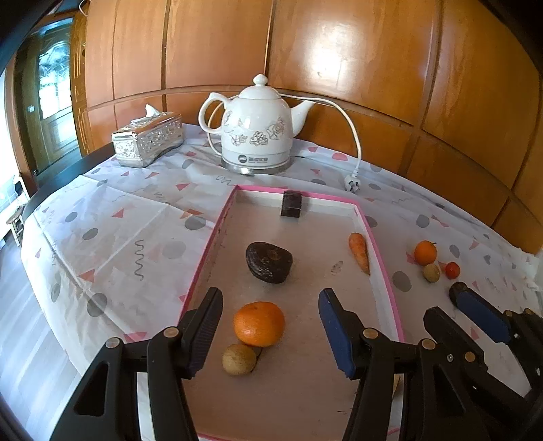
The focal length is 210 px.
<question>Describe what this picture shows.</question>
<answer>A black robot gripper reaches towards a pink-rimmed tray holding an orange and other small items, on a surface with a patterned cover, with a white kettle and a tissue box behind it against wood panelling.</answer>
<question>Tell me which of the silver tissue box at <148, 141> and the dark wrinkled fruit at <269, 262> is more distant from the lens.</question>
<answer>The silver tissue box.</answer>
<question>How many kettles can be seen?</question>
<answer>There is one kettle.</answer>
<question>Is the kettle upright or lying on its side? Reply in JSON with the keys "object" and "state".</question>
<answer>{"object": "kettle", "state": "upright"}</answer>
